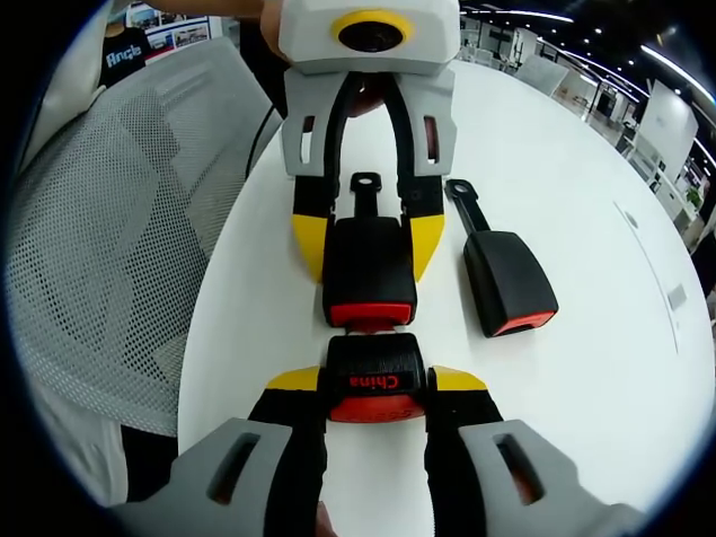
**Question:** Could you check if the point at (x=382, y=241) is closer to the camera than 90 mm?
A. No B. Yes
**Answer:** A

**Question:** Can you see whether the point at (x=405, y=81) or the point at (x=526, y=325) is farther from the camera?
A. the point at (x=405, y=81) B. the point at (x=526, y=325)
**Answer:** B

**Question:** Which is further off, the point at (x=529, y=223) or the point at (x=497, y=244)?
A. the point at (x=529, y=223) B. the point at (x=497, y=244)
**Answer:** A

